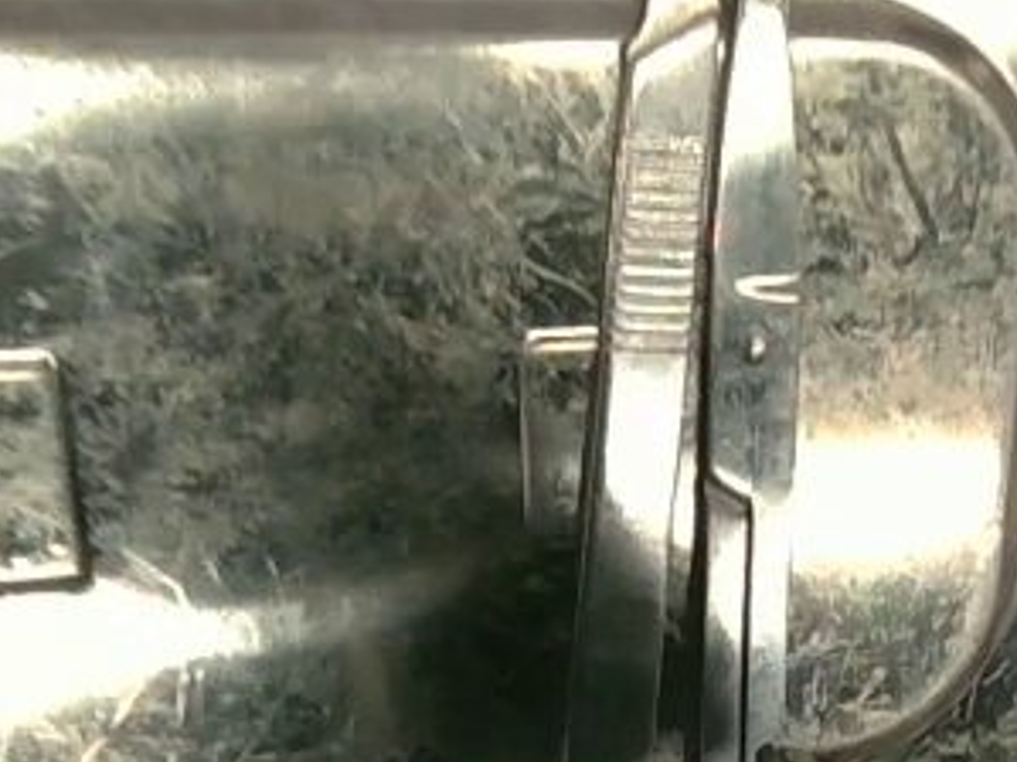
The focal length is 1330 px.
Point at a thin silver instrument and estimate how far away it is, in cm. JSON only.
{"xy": [671, 59], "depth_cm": 13.9}
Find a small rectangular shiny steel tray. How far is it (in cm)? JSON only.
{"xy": [90, 124], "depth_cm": 12.9}
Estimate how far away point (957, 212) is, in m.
0.151
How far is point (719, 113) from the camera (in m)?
0.141
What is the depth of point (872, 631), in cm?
16.6
